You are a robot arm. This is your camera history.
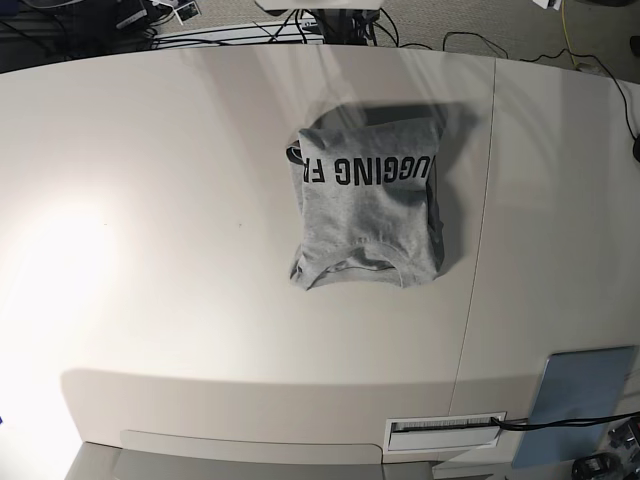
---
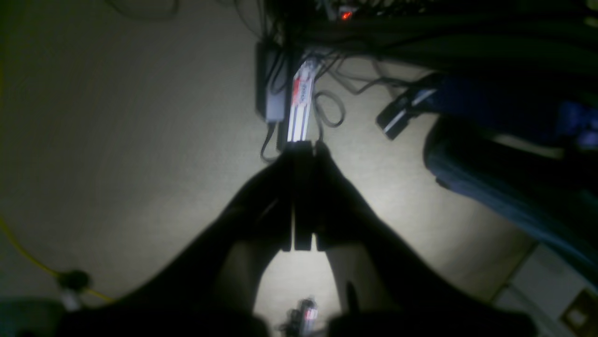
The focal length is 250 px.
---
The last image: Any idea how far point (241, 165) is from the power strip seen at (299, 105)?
around 0.281 m

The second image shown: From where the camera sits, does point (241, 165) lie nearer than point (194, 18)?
no

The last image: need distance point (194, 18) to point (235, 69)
around 0.150 m

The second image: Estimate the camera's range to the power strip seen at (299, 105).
around 0.763 m

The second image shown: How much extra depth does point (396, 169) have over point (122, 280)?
around 0.236 m

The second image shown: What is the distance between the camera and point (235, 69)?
around 0.710 m

